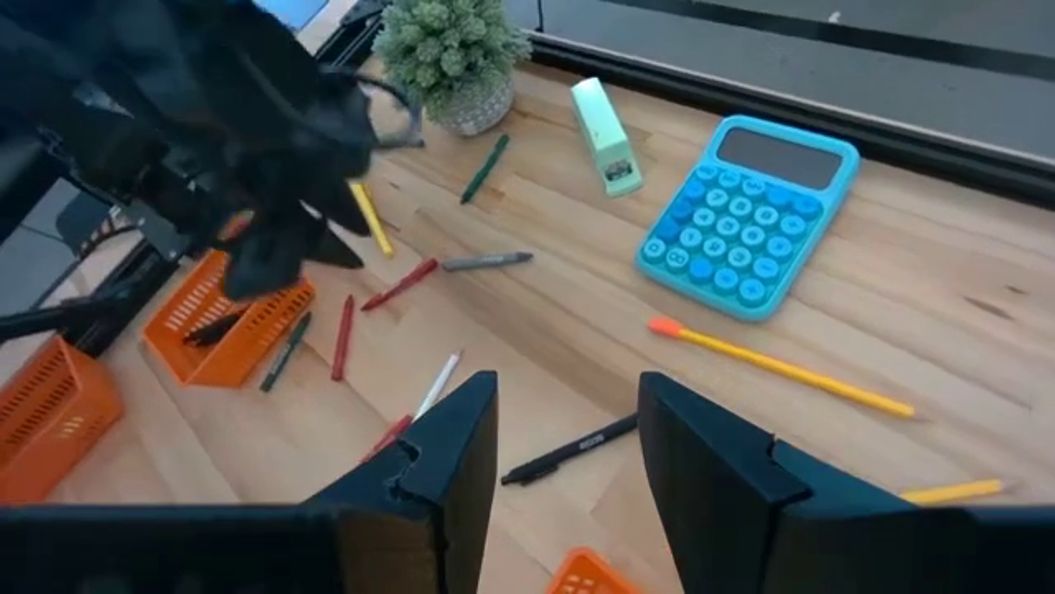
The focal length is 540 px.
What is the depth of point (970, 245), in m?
0.36
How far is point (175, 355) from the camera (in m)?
0.53
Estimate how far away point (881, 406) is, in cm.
33.0
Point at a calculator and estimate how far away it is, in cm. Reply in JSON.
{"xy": [750, 215], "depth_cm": 39.8}
